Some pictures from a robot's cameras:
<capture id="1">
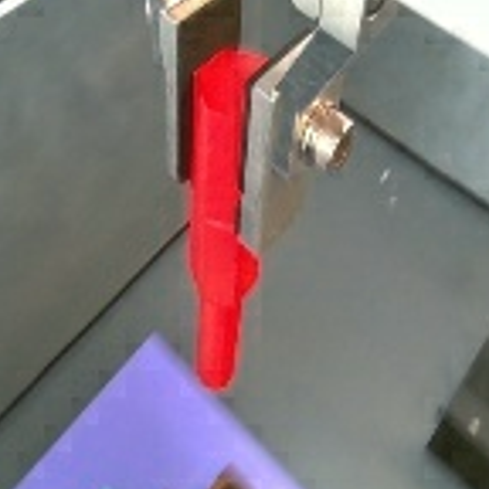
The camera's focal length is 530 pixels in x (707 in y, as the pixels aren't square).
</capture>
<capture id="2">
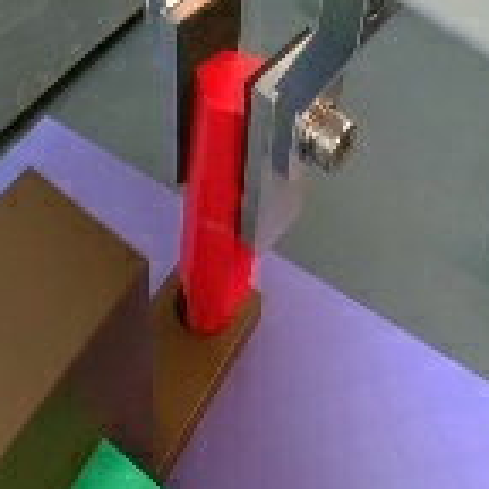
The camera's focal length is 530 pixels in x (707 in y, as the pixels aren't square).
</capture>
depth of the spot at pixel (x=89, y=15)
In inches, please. 14.6 inches.
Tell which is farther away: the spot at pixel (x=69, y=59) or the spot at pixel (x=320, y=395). The spot at pixel (x=69, y=59).
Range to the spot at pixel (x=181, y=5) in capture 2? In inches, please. 4.8 inches.
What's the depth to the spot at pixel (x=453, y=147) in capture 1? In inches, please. 23.8 inches.
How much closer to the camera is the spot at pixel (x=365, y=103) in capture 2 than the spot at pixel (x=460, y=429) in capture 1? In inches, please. 2.2 inches.
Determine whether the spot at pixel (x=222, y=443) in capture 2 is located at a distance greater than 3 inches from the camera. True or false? True.
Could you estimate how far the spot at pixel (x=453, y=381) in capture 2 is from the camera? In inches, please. 7.0 inches.
